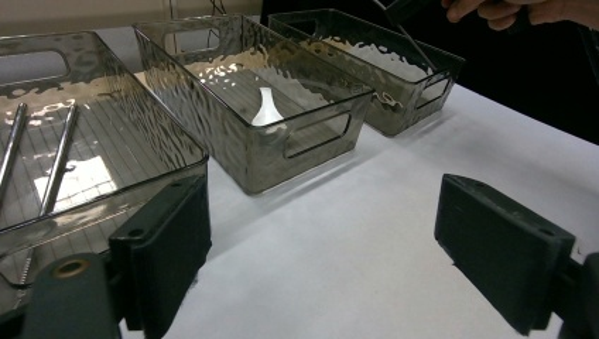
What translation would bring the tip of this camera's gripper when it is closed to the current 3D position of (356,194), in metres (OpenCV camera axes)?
(0.047, 0.017, 0.192)

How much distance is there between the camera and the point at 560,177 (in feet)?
1.243

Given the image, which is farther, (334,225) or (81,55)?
(81,55)

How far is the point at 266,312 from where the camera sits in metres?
0.206

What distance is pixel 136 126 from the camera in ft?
1.078

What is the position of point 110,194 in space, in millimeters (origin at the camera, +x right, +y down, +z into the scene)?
(-103, 13, 166)

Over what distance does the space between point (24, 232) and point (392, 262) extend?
0.238 meters

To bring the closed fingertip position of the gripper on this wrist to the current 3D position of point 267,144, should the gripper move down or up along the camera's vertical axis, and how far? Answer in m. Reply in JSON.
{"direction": "up", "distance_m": 0.028}

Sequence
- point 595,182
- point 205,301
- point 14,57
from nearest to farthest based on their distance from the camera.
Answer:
point 205,301, point 14,57, point 595,182

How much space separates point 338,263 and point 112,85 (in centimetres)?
31.8

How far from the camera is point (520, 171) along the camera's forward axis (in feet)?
1.234

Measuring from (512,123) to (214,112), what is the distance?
448mm

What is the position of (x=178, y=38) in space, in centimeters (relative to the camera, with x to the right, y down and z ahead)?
(-16.3, -17.7, 41.1)

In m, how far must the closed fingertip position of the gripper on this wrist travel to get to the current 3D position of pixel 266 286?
0.135

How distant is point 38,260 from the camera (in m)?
0.207

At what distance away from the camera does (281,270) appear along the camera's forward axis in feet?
0.759

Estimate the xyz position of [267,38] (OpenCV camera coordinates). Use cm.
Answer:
(-4.3, -18.0, 41.9)

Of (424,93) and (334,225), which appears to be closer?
(334,225)

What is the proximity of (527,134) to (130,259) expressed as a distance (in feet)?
1.766

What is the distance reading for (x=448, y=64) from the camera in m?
0.441

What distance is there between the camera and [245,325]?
198 mm

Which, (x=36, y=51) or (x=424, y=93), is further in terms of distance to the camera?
(x=424, y=93)

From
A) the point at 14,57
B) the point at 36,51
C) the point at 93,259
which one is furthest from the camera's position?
the point at 14,57

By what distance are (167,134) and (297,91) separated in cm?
20.4

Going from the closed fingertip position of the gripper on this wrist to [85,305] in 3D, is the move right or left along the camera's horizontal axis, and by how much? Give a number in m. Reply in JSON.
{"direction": "left", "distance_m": 0.044}

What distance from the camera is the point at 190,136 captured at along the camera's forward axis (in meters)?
0.214

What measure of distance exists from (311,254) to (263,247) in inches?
1.52
